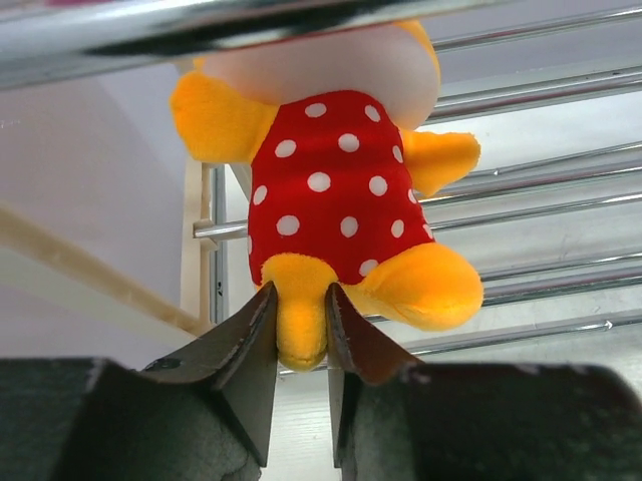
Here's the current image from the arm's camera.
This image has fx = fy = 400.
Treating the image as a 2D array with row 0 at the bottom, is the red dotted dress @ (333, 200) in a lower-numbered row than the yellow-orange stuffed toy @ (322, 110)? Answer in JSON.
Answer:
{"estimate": "yes"}
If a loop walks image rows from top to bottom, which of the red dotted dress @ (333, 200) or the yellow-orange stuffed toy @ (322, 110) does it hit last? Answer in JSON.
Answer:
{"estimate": "the red dotted dress"}
